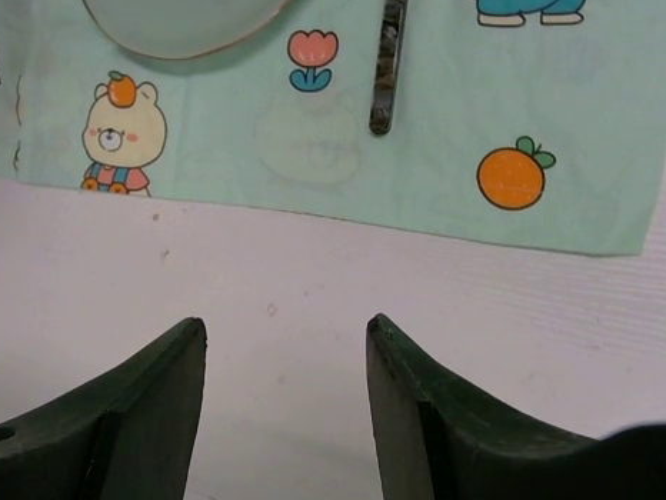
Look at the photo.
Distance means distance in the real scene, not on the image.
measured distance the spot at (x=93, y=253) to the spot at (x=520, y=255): 29.8cm
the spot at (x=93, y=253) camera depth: 41.2cm
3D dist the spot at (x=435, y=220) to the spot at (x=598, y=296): 9.5cm
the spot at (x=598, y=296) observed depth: 30.4cm
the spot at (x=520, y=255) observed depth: 31.6cm
